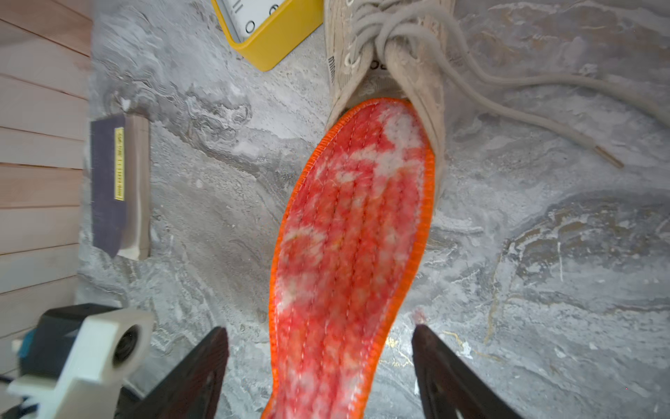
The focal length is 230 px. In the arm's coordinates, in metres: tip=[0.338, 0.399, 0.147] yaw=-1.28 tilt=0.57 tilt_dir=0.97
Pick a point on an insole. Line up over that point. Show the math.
Insole: at (347, 254)
Spot straight below the gripper: (331, 326)
Gap right in the picture ≈ 0.004 m
Gap up in the picture ≈ 0.029 m
Picture right, in the arm's axes = (cos(yaw), sin(yaw)) = (cos(-1.28), sin(-1.28)) = (0.287, -0.958)
Picture up, in the arm's axes = (-sin(yaw), cos(yaw)) = (0.958, 0.287)
Move = gap right × picture right + gap up × picture up = 0.004 × (0.287, -0.958) + 0.029 × (0.958, 0.287) = (0.029, 0.004) m
Target = tip + move = (0.338, 0.399) + (0.029, 0.004) = (0.367, 0.403) m
Length of the move = √(0.029² + 0.004²) = 0.029 m
Lined up already (within 0.02 m)? 0.029 ≥ 0.02, so no
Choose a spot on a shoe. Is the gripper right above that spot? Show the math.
Shoe: at (362, 65)
Spot straight below the gripper: (331, 326)
Gap right in the picture ≈ 0.005 m
Gap up in the picture ≈ 0.123 m
Picture right, in the arm's axes = (cos(yaw), sin(yaw)) = (cos(-1.28), sin(-1.28)) = (0.287, -0.958)
Picture up, in the arm's axes = (-sin(yaw), cos(yaw)) = (0.958, 0.287)
Move = gap right × picture right + gap up × picture up = 0.005 × (0.287, -0.958) + 0.123 × (0.958, 0.287) = (0.119, 0.031) m
Target = tip + move = (0.338, 0.399) + (0.119, 0.031) = (0.457, 0.430) m
Length of the move = √(0.119² + 0.031²) = 0.123 m
Lined up (within 0.02 m)? 0.123 ≥ 0.02, so no
